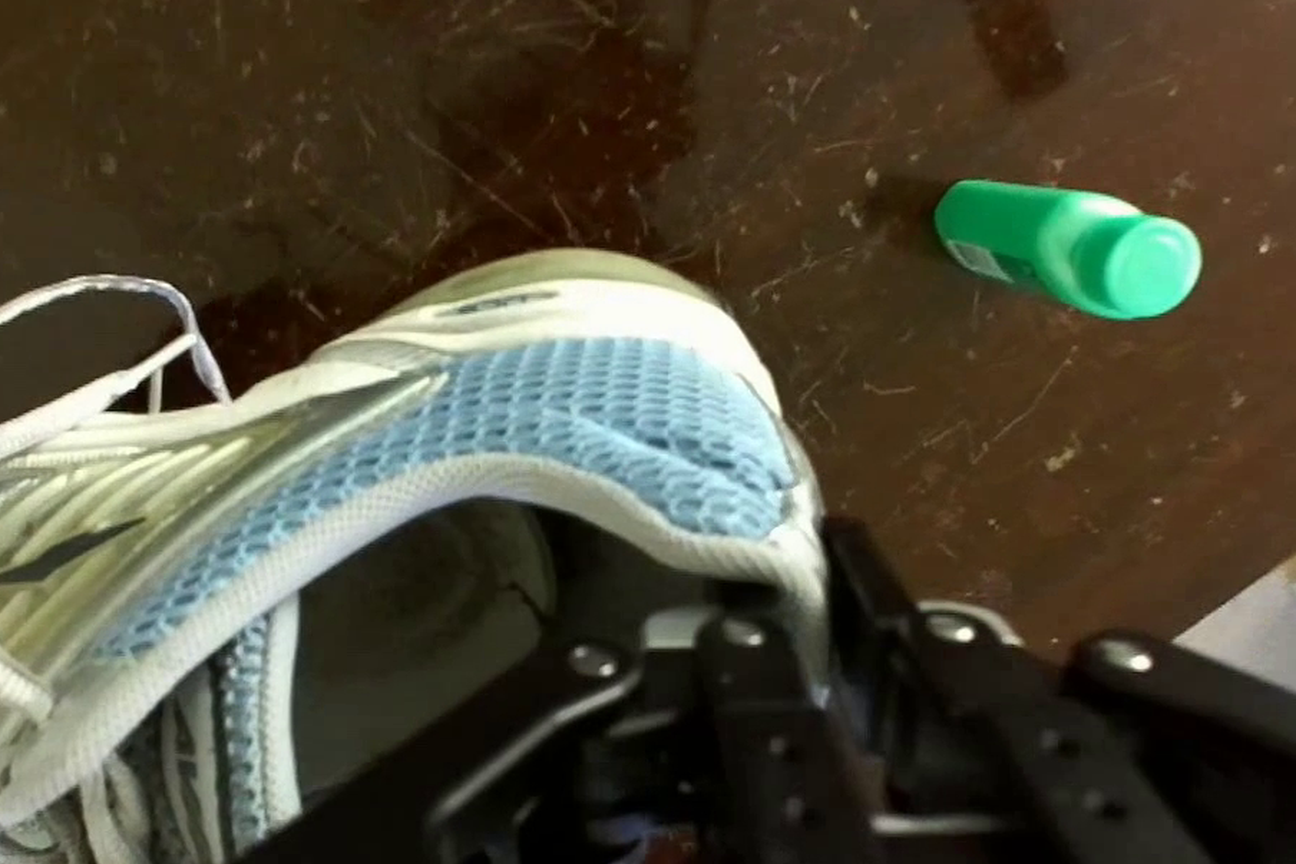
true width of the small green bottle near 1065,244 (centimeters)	2.8
